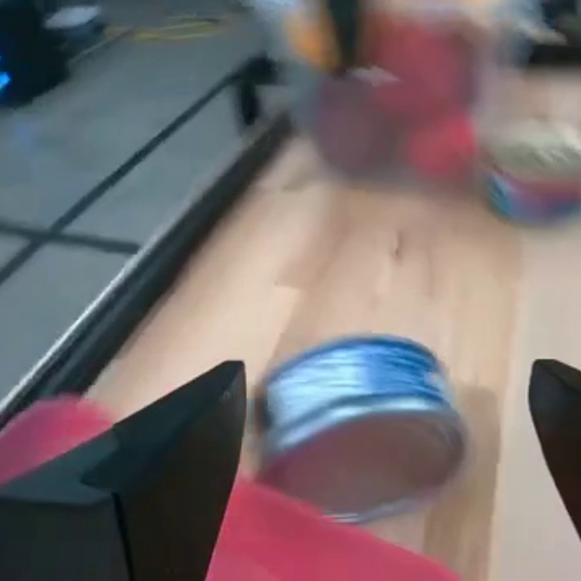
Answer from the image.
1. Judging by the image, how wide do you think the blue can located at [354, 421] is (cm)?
Close to 7.3 cm.
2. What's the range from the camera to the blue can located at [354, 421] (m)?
It's roughly 0.185 m from the lens.
